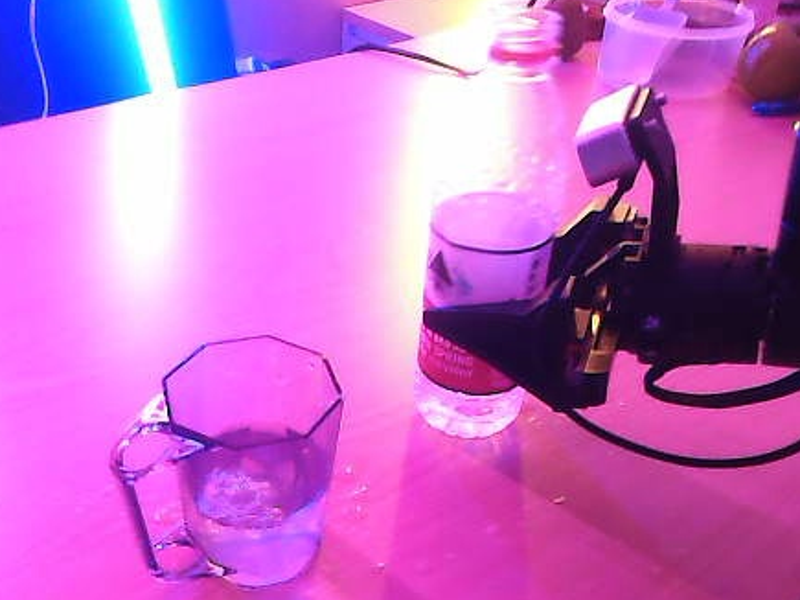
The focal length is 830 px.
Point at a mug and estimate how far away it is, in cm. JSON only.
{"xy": [241, 459], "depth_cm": 35.5}
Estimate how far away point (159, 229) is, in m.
0.707
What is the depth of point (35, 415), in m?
0.518
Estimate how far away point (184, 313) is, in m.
0.605
